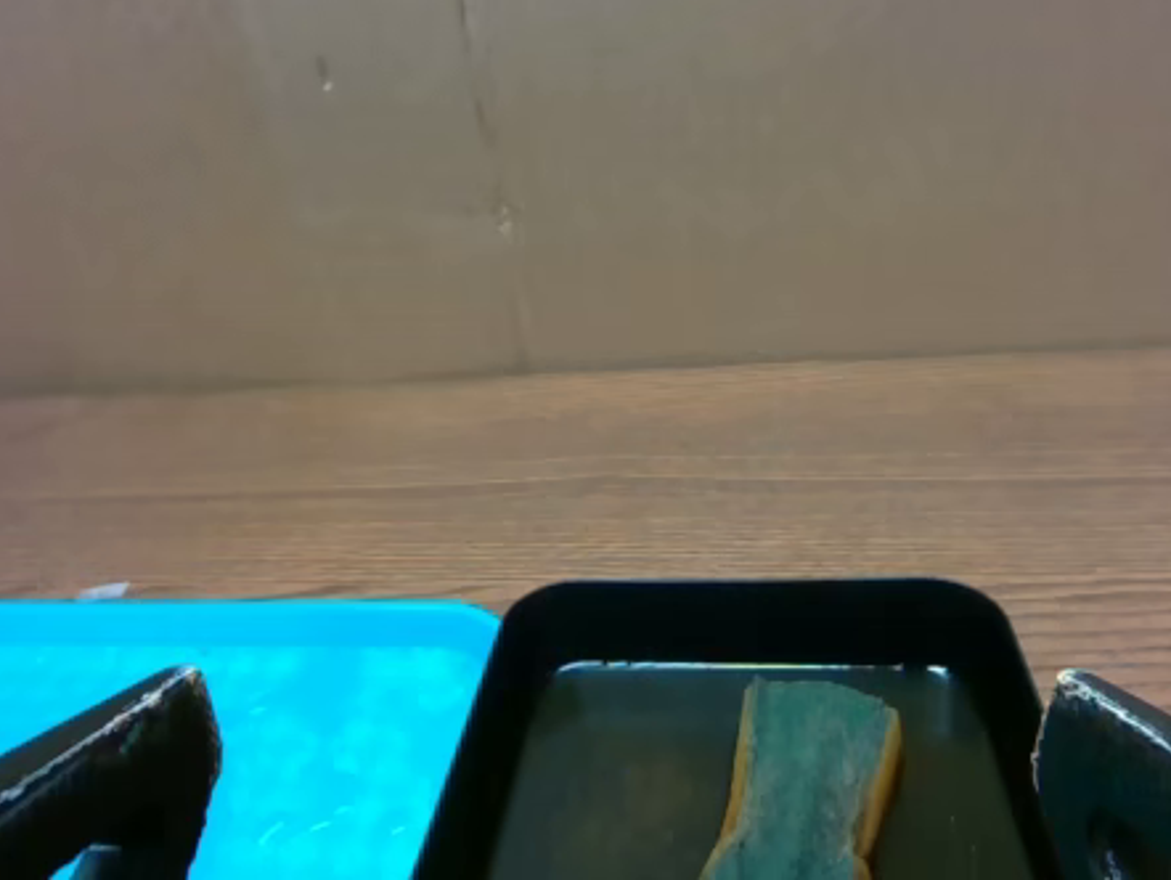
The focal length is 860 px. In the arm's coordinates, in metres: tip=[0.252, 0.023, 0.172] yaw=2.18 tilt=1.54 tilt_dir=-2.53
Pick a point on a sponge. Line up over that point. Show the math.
Sponge: at (817, 770)
Spot straight below the gripper: below the picture
Offset right in the picture: about 0.046 m
Offset up in the picture: about 0.119 m
Picture right, in the arm's axes = (cos(yaw), sin(yaw)) = (cos(2.18), sin(2.18)) = (-0.572, 0.820)
Picture up, in the arm's axes = (-sin(yaw), cos(yaw)) = (-0.820, -0.572)
Move = offset right * picture right + offset up * picture up = 0.046 * (-0.572, 0.820) + 0.119 * (-0.820, -0.572) = (-0.124, -0.030) m
Goal = tip + move = (0.252, 0.023) + (-0.124, -0.030) = (0.128, -0.007) m
Distance to move = sqrt((-0.124)^2 + (-0.030)^2) = 0.128 m
Lined up to begin with (within 0.02 m)? 0.128 >= 0.02, so no
